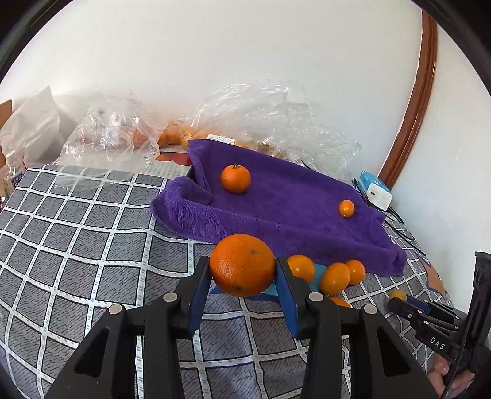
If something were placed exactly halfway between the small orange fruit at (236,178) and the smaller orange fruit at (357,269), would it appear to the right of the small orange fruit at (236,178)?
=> yes
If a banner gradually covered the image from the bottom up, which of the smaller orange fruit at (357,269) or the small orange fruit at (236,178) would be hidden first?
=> the smaller orange fruit
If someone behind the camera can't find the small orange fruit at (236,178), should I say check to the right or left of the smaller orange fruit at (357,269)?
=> left
